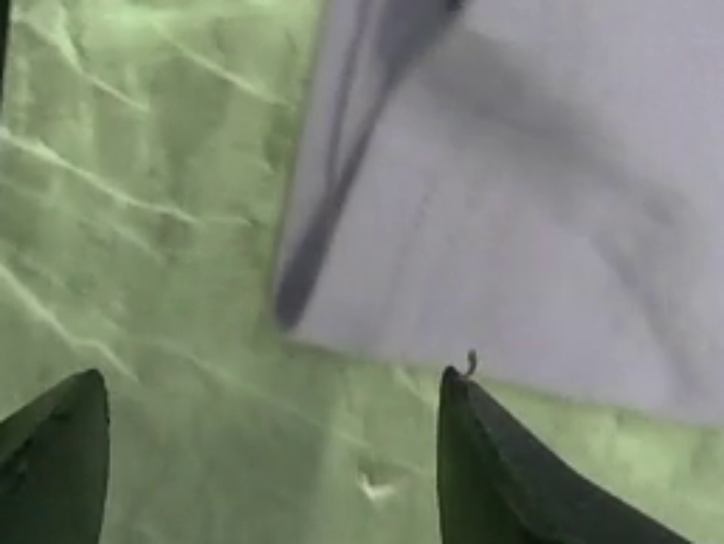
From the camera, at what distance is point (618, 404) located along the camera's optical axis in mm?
203

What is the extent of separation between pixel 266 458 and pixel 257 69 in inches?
2.74

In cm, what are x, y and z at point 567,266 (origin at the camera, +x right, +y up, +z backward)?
(3.5, 0.1, -19.1)

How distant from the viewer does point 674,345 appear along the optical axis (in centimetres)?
20.0

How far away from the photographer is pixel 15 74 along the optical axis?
0.538 ft

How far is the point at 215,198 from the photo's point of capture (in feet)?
0.58

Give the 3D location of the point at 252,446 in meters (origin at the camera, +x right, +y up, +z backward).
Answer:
(-0.020, -0.031, -0.196)

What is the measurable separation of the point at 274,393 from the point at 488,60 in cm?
6.7

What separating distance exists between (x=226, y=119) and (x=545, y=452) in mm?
81

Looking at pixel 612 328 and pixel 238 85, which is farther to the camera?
pixel 612 328

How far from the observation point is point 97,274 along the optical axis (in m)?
0.18

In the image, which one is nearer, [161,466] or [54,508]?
[54,508]

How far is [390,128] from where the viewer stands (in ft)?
0.58

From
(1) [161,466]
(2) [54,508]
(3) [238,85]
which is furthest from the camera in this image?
(1) [161,466]

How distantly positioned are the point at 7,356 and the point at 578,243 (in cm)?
9.8

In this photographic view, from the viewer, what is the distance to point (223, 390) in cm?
19.0

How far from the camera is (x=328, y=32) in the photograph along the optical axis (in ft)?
0.55

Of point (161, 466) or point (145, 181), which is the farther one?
point (161, 466)

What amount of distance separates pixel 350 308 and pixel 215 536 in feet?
0.17

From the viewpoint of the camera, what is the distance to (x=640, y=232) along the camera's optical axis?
191 mm

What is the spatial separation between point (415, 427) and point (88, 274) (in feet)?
0.21

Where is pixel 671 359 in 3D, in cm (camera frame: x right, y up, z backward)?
(5.5, -1.6, -20.1)

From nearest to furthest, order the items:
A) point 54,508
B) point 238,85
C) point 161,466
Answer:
1. point 54,508
2. point 238,85
3. point 161,466
